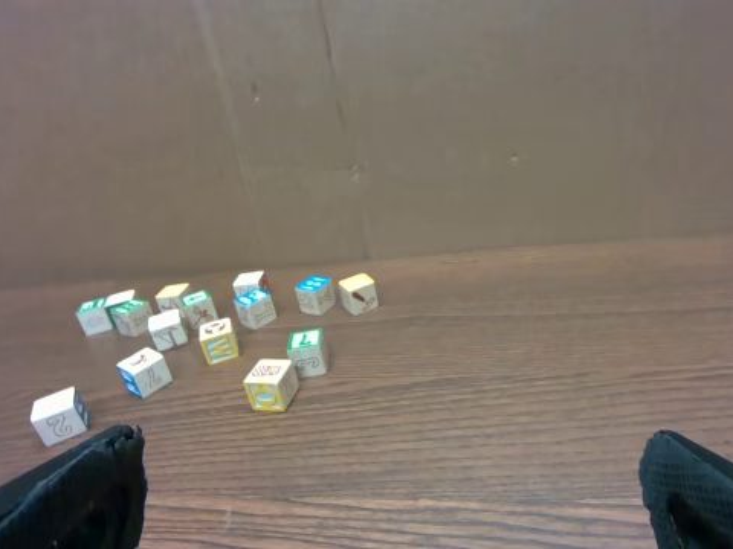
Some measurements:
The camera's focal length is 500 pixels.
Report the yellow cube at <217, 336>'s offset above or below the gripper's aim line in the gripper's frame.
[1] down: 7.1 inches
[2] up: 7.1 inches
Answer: 1
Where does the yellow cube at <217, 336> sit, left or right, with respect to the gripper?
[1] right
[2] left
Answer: 2
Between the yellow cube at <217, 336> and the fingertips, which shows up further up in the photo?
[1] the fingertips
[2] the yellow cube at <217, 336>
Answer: 2
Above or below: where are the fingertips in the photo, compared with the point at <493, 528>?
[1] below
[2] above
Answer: 2
